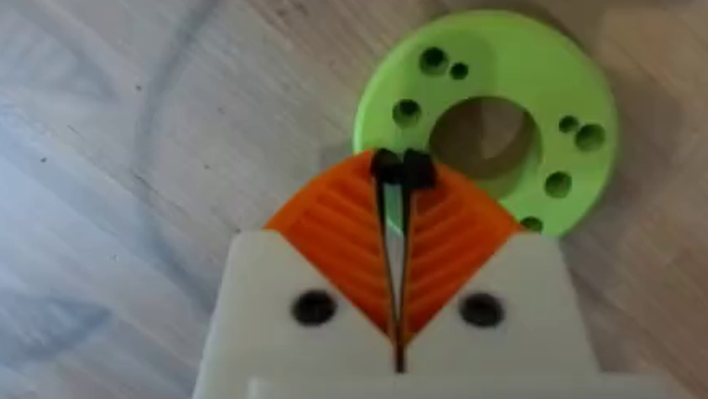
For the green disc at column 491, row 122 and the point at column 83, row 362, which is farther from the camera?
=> The point at column 83, row 362.
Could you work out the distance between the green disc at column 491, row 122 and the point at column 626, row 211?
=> ~6.3 centimetres.
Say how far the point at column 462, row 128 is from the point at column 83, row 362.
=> ~19.9 centimetres.
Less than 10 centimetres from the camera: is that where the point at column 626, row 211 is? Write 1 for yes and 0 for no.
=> 0
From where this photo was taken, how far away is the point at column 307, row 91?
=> ~21.4 centimetres.
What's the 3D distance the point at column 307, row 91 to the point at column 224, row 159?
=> ~4.3 centimetres.
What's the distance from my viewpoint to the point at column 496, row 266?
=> ~15.3 centimetres.
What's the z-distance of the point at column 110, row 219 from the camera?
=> ~24.5 centimetres.
